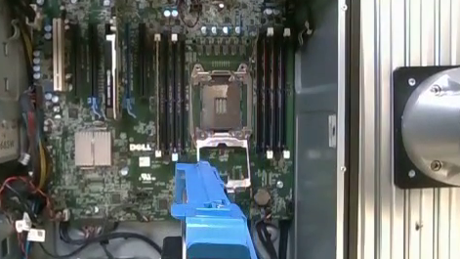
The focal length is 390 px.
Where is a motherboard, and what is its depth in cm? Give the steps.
Pixel: (167, 74)
Edge pixels: (44, 100), (292, 94)
Size in pixels = sqrt((292 - 44)**2 + (100 - 94)**2) = 248 px
Actual size ~ 30.6 cm
Distance from the camera = focal length * actual size / size in pixels = 390 * 30.6 / 248 = 48.1 cm
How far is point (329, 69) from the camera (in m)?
0.366
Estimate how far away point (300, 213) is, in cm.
46.8
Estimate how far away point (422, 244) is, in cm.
52.1
